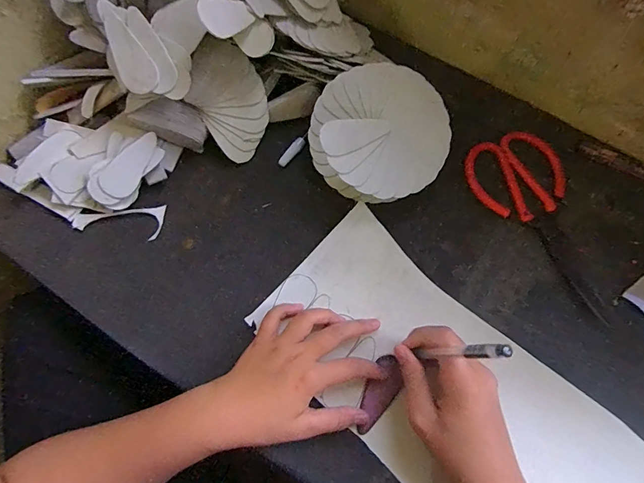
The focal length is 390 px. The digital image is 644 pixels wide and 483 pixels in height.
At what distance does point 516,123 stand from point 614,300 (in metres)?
0.207

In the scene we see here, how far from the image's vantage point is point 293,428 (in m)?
0.307

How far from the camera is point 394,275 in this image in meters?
0.376

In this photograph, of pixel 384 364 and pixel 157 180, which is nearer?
pixel 384 364

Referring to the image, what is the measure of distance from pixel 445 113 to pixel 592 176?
177 mm

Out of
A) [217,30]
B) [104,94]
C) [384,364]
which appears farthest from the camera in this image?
[104,94]

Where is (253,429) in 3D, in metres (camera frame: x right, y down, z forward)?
(-0.052, 0.146, 0.300)

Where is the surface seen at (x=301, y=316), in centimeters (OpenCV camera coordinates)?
(-1.8, 6.6, 34.1)

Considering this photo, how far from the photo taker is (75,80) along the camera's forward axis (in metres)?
0.395

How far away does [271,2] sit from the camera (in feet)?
1.168

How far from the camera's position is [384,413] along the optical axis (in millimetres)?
340

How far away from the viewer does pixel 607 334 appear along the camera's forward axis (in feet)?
1.190

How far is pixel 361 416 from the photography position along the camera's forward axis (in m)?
0.331

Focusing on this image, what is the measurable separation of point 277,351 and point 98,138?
0.878 feet

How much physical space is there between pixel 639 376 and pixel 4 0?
0.652 meters

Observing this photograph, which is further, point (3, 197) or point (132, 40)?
point (3, 197)

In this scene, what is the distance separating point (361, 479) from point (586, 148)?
40.5 cm

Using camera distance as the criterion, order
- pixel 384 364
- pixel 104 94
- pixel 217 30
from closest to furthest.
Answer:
pixel 217 30 < pixel 384 364 < pixel 104 94

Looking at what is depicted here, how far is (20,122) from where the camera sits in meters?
0.398

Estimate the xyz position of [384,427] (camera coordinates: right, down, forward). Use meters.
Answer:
(0.054, 0.161, 0.336)

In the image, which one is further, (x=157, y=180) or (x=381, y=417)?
(x=157, y=180)

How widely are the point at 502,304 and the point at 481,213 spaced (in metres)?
0.093

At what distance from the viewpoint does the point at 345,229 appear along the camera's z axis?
383mm
